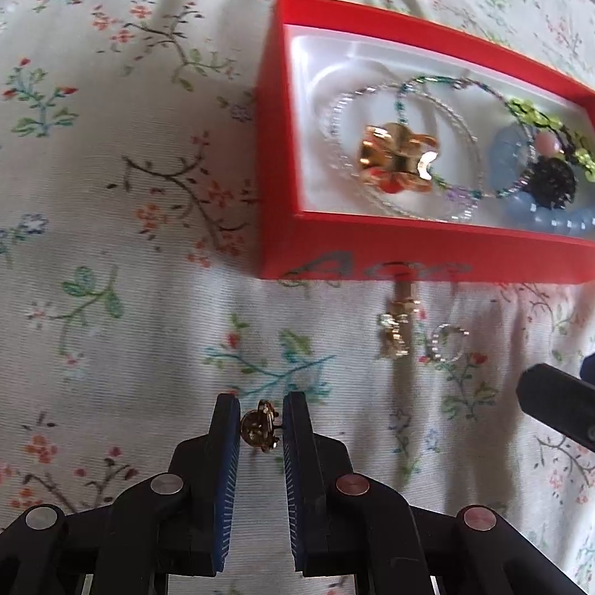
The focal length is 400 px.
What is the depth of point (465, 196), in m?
0.121
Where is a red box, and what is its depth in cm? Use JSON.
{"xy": [448, 252], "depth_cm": 12.3}
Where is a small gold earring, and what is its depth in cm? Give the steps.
Pixel: (257, 425)
Opposite edges: (256, 448), (265, 400)
Apparent span = sqrt((265 - 256)^2 + (448 - 400)^2) = 49 px
Physical span: about 1.6 cm
Distance = focal length * physical span / apparent span = 400 * 1.6 / 49 = 13.1 cm
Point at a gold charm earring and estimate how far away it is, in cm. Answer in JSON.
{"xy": [398, 328], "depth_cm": 15.1}
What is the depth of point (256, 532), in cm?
11.7
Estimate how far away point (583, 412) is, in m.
0.092
